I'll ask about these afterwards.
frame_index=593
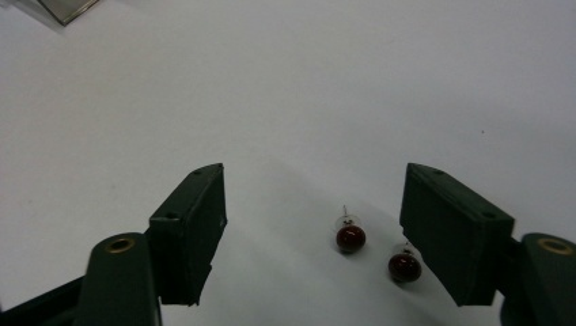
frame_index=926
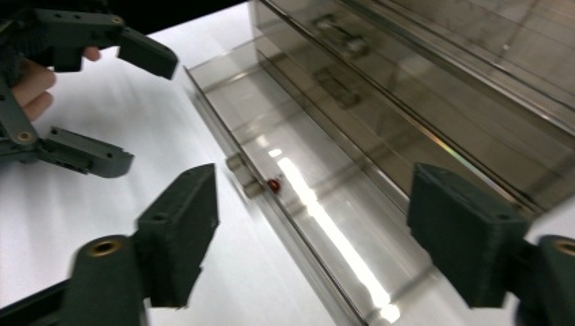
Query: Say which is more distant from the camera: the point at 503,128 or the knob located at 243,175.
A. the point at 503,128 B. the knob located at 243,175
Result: B
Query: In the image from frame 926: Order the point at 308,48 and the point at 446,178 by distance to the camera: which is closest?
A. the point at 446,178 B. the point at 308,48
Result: A
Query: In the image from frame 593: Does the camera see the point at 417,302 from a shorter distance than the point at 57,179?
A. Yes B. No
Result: A
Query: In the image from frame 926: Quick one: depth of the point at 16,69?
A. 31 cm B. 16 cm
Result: B
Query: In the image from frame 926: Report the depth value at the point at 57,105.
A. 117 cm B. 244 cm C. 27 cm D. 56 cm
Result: C
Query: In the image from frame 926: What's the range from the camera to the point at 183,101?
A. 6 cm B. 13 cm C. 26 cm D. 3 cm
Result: C
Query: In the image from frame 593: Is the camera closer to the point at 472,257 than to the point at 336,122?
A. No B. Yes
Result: B
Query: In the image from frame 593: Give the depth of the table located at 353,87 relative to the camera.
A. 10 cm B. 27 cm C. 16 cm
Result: C
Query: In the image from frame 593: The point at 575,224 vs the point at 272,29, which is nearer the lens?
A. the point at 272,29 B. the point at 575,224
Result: B
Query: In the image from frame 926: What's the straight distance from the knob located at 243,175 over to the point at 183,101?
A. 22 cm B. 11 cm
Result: B
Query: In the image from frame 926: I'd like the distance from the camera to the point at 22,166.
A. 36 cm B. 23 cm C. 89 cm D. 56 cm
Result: B
